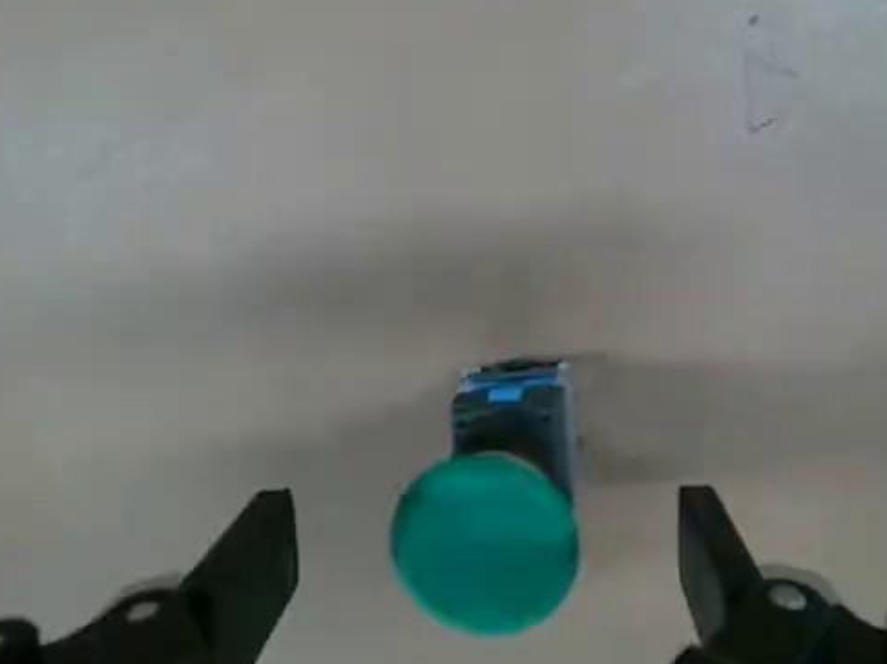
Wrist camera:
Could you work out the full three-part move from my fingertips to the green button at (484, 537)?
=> 0.1 cm left, 0.0 cm down, 1.7 cm back
